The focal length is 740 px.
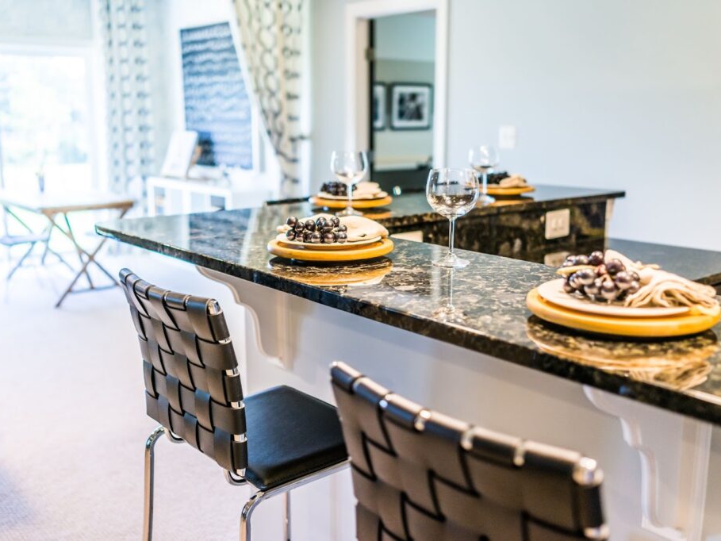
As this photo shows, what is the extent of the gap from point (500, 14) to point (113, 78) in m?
4.12

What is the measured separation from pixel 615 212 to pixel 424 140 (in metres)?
3.05

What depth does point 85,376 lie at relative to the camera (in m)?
3.96

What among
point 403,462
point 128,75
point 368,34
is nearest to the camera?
point 403,462

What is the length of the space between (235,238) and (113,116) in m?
5.34

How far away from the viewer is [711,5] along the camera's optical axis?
3.23 m

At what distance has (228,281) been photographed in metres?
1.93

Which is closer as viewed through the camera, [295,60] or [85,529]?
[85,529]

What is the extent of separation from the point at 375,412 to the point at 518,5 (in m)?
3.54

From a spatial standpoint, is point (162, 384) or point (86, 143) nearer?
point (162, 384)

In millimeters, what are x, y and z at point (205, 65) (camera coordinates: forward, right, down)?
(6646, -1392, -1845)

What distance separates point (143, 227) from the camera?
7.51ft

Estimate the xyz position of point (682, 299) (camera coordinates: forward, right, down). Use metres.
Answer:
(1.18, 0.51, 0.05)

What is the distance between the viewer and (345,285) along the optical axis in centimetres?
151

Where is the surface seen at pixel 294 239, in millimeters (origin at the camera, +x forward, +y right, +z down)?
(1775, -158, -75)

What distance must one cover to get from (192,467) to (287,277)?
173 centimetres

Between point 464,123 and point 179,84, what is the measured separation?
3700 mm

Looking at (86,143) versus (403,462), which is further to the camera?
(86,143)

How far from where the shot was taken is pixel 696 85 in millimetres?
3337

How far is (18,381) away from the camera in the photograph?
388 cm

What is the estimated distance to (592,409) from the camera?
1296 mm

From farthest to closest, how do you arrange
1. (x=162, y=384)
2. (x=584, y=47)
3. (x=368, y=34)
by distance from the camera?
(x=368, y=34)
(x=584, y=47)
(x=162, y=384)

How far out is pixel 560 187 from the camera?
3595mm
